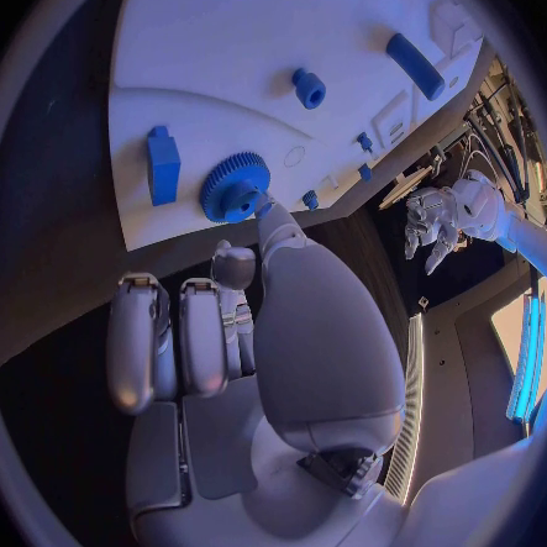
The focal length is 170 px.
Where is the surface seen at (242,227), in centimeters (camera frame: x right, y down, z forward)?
(-4.2, -5.1, 22.4)

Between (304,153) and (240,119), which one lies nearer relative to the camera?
(240,119)

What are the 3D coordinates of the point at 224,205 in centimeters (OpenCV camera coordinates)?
(-3.7, -4.1, 11.7)

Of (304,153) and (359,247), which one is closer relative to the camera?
(304,153)

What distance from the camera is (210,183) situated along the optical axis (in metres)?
0.104

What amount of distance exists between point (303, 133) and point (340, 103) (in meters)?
0.037

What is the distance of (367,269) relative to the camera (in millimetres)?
1364

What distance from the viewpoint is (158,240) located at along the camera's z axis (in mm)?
128

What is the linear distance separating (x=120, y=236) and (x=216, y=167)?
9.0 centimetres

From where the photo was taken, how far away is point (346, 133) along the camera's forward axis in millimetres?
143

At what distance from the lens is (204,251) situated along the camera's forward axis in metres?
0.216

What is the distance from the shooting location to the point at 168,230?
126mm

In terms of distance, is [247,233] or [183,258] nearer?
[183,258]

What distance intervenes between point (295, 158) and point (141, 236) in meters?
0.148

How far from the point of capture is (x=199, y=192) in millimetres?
114

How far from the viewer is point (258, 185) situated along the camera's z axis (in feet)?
0.418

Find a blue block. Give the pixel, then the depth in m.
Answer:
[163,166], 0.053 m

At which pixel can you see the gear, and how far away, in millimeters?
(235, 187), 112 millimeters

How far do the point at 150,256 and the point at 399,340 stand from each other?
224.7cm
